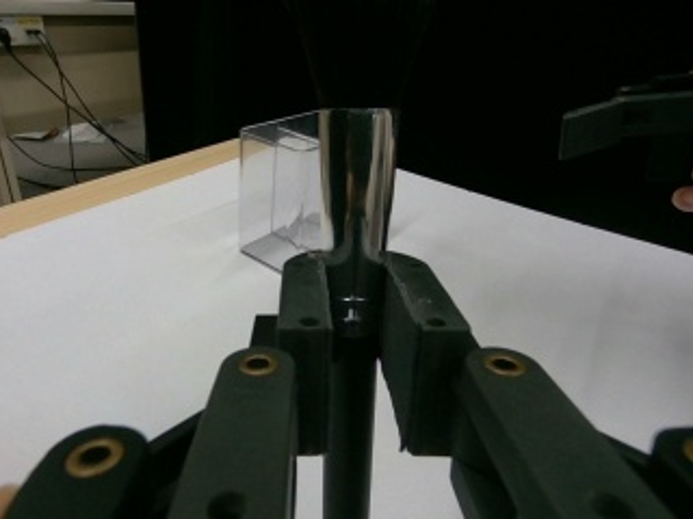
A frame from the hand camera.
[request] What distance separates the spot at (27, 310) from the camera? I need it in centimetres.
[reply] 29 centimetres
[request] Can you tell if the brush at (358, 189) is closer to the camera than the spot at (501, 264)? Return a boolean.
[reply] True
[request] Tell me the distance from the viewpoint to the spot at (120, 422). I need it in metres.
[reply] 0.23 metres
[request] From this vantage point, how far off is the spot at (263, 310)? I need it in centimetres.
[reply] 32 centimetres
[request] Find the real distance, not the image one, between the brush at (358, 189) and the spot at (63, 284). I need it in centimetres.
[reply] 31 centimetres
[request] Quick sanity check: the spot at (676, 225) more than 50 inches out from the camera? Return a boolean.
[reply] False
